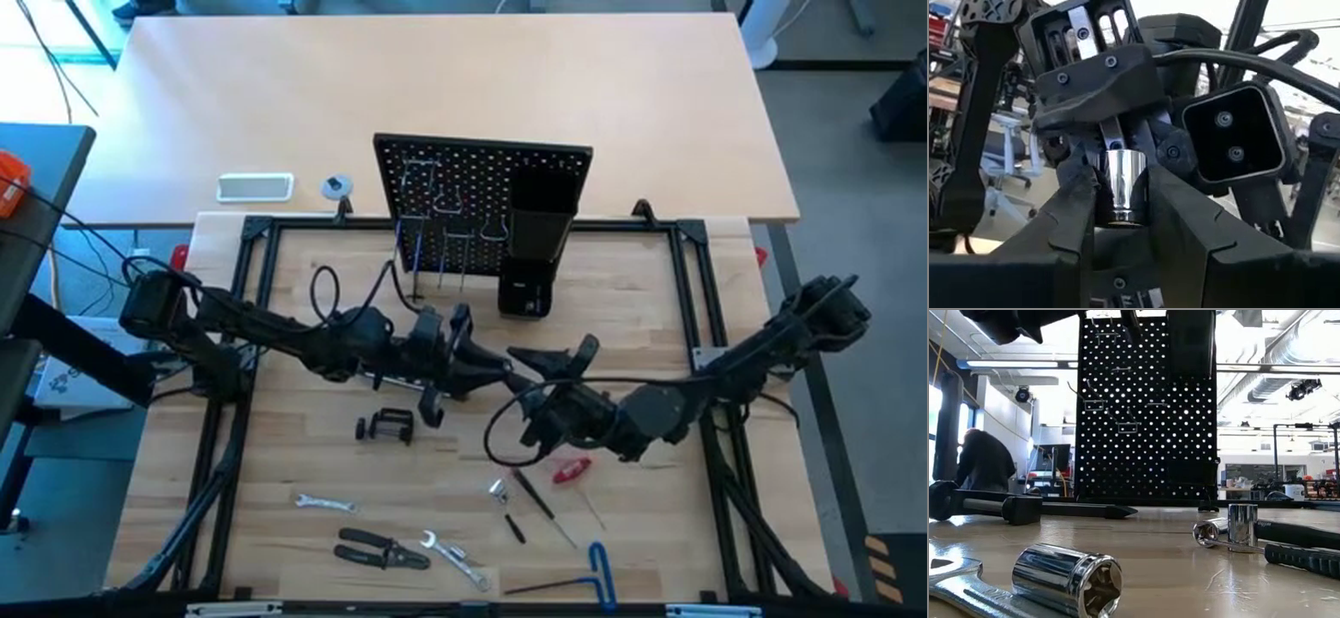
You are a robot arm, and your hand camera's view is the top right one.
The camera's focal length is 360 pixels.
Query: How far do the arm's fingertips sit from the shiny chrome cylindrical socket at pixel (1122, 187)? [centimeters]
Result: I'd put it at 0.9 cm.
